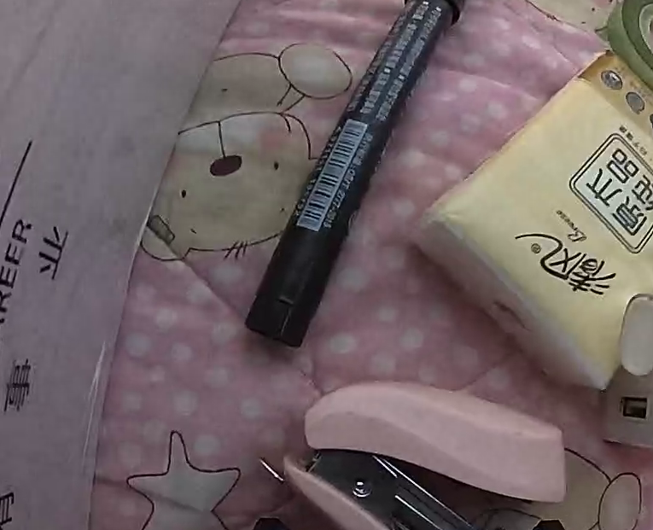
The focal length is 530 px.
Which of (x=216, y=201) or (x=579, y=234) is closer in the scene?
(x=579, y=234)

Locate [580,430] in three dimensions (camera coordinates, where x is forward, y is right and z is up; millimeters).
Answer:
(119, 65, -41)

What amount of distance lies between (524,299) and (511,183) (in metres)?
0.026

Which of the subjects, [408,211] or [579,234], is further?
[408,211]

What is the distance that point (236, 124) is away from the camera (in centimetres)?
13.1

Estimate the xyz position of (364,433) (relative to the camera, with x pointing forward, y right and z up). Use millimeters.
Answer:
(98, 7, -33)

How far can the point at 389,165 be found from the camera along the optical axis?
0.130 m

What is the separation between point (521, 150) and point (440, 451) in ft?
0.221

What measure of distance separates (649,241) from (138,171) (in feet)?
0.386

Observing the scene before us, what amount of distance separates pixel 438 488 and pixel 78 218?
0.304 ft

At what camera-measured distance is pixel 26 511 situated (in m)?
0.081

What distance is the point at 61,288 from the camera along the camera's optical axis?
9.0 cm

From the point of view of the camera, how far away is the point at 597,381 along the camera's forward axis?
10.2cm

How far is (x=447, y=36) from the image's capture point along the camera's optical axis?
0.460 feet

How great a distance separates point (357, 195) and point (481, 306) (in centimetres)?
4.0

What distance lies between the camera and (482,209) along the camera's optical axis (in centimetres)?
10.6

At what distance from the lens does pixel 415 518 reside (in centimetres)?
9.6

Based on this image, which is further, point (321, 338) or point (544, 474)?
point (321, 338)

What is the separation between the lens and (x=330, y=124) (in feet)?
0.434

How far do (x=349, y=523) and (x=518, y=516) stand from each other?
4.9cm

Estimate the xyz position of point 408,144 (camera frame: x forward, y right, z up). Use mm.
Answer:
(132, 20, 31)
